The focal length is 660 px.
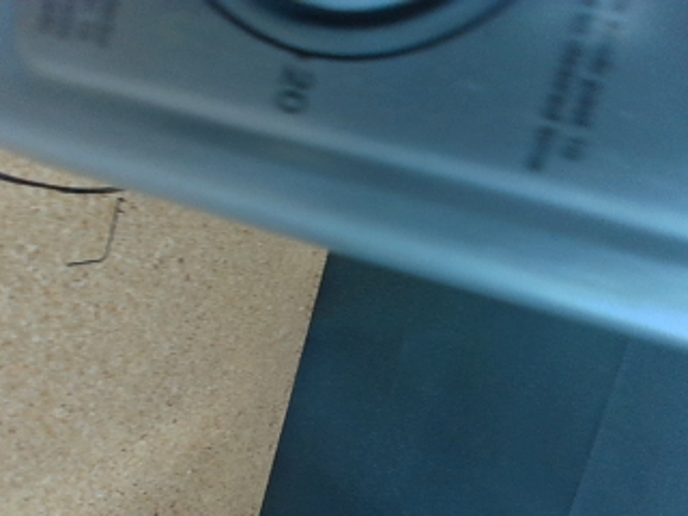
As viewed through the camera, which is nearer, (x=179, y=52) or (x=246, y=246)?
(x=179, y=52)

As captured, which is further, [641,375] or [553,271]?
[641,375]

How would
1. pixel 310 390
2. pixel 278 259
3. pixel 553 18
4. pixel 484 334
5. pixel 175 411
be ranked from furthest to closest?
pixel 310 390 > pixel 484 334 > pixel 278 259 > pixel 175 411 > pixel 553 18

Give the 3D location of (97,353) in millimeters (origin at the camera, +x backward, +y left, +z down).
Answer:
(-239, 93, 36)

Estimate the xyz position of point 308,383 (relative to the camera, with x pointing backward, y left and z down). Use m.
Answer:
(-0.456, 0.032, 0.089)

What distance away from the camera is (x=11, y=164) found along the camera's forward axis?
17.9 cm

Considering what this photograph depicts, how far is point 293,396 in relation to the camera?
1.510 ft

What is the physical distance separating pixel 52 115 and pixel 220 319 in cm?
26.1

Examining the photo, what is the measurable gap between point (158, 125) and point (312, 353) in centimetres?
39.8

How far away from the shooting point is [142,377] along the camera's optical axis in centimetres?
27.3

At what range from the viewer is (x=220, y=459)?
37.5cm

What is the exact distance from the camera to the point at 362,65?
0.061 metres

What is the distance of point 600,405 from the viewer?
388 mm

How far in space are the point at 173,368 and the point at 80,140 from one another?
0.239m

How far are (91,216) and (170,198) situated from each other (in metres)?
0.160

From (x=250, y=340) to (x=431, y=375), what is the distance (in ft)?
0.413

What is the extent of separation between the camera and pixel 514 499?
409 millimetres

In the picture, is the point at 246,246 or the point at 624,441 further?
the point at 624,441

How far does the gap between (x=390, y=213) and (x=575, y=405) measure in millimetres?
368

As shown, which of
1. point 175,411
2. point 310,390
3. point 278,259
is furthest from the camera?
point 310,390

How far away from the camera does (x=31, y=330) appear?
20.4 centimetres

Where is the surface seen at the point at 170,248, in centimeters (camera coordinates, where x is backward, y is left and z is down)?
(-26.3, 7.3, -0.3)

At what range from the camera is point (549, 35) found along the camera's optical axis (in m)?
0.057
